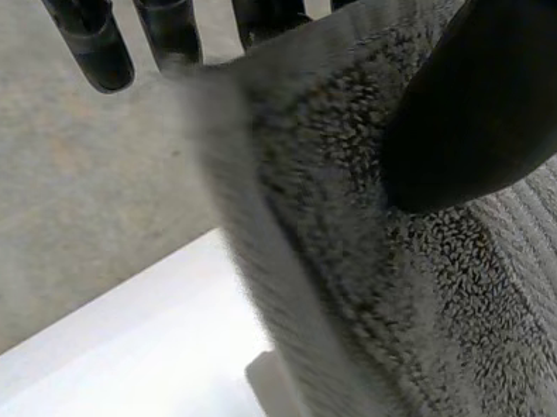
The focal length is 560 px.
How far away from the viewer does the point at (116, 247) sit (mm)? A rough figure will do.
Approx. 660 mm.

How far away from the viewer does the point at (178, 169) sit (mm)? A rough figure will do.
Approx. 669 mm.

Check whether the distance from the camera to the point at (205, 243) exceeds 1500 mm.
No.

